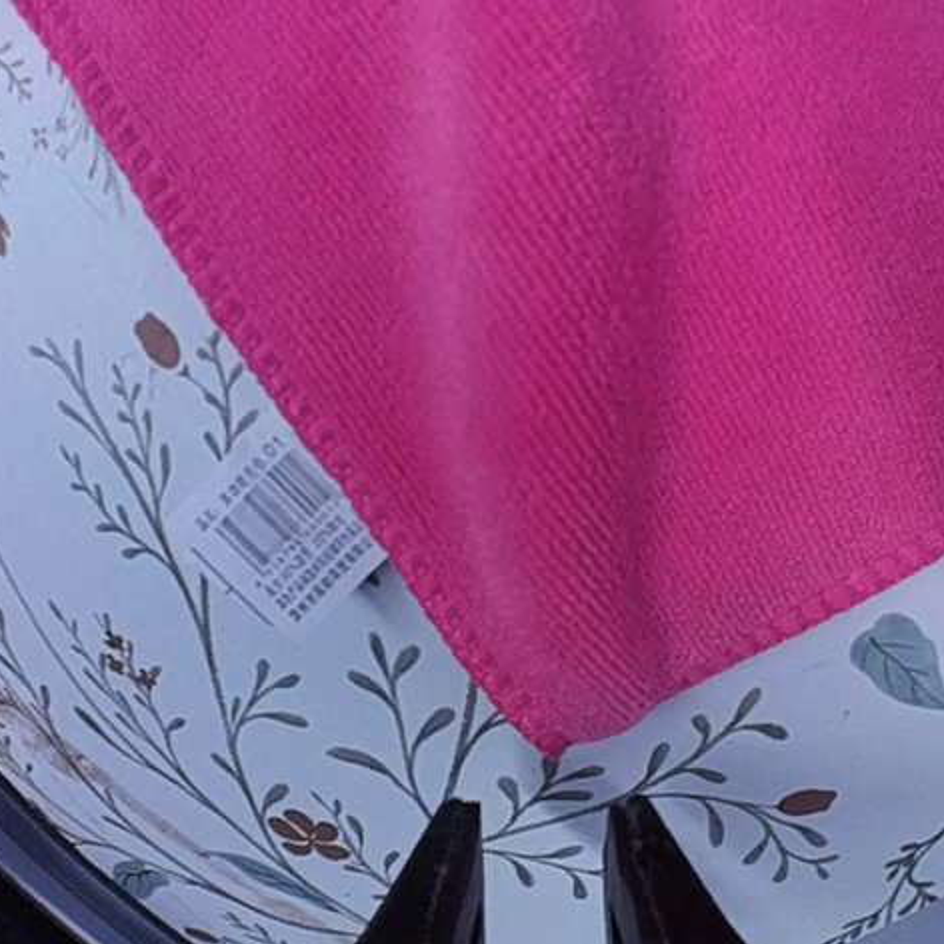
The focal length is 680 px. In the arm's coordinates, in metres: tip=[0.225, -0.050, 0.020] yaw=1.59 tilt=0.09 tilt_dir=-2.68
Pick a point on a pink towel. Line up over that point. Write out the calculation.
Pink towel: at (675, 319)
Going straight down, the gripper lands at: (544, 761)
Gap right in the image ≈ 0.015 m
Gap up in the image ≈ 0.073 m
Image right, in the arm's axes = (cos(yaw), sin(yaw)) = (cos(1.59), sin(1.59)) = (-0.019, 1.000)
Image up, in the arm's axes = (-sin(yaw), cos(yaw)) = (-1.000, -0.019)
Move = gap right × image right + gap up × image up = 0.015 × (-0.019, 1.000) + 0.073 × (-1.000, -0.019) = (-0.073, 0.014) m
Target = tip + move = (0.225, -0.050) + (-0.073, 0.014) = (0.152, -0.036) m
Length of the move = √((-0.073)² + 0.014²) = 0.074 m
Lined up before moving (within 0.02 m)? 0.074 ≥ 0.02, so no
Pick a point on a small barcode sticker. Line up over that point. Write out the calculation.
Small barcode sticker: at (275, 531)
Going straight down, the gripper lands at: (544, 761)
Gap right in the image ≈ -0.038 m
Gap up in the image ≈ 0.043 m
Image right, in the arm's axes = (cos(yaw), sin(yaw)) = (cos(1.59), sin(1.59)) = (-0.019, 1.000)
Image up, in the arm's axes = (-sin(yaw), cos(yaw)) = (-1.000, -0.019)
Move = gap right × image right + gap up × image up = -0.038 × (-0.019, 1.000) + 0.043 × (-1.000, -0.019) = (-0.042, -0.039) m
Target = tip + move = (0.225, -0.050) + (-0.042, -0.039) = (0.183, -0.089) m
Length of the move = √((-0.042)² + (-0.039)²) = 0.057 m
Lined up before moving (within 0.02 m)? 0.057 ≥ 0.02, so no
